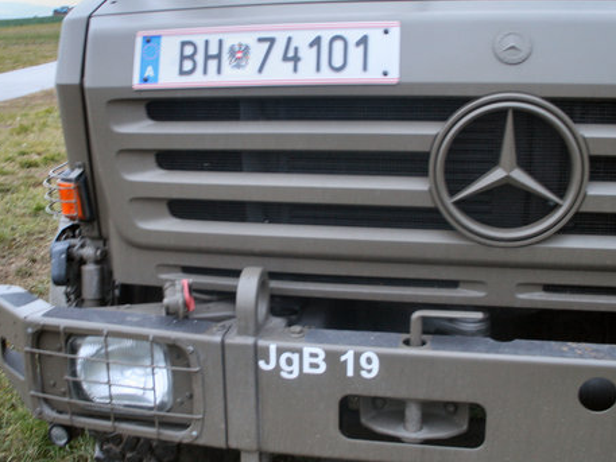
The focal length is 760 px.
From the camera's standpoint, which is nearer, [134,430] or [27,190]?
[134,430]

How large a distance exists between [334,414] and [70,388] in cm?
72

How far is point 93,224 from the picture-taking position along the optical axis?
7.46ft

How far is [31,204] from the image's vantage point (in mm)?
6170

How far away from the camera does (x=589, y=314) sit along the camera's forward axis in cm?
231

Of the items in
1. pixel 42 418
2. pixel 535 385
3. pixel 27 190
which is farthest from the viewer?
pixel 27 190

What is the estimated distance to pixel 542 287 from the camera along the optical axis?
6.51ft

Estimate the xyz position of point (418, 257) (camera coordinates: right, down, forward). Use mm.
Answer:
(281, 68, 1970)

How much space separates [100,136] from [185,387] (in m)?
0.70

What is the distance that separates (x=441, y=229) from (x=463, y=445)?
561 millimetres

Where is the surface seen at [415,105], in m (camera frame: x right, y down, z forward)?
(0.26, -0.31, 1.88)

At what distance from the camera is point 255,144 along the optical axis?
195 centimetres

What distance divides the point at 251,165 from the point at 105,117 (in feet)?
1.34

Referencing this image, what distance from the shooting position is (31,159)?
25.7 feet

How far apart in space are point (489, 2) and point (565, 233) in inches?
23.4

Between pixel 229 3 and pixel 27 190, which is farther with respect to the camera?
pixel 27 190

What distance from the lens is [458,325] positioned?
81.1 inches

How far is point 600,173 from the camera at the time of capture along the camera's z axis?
1864mm

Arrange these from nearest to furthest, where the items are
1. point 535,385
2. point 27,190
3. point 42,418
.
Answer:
point 535,385, point 42,418, point 27,190

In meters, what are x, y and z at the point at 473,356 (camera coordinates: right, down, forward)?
(0.38, 0.29, 1.77)

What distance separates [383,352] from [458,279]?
333 mm

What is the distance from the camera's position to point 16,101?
1388cm
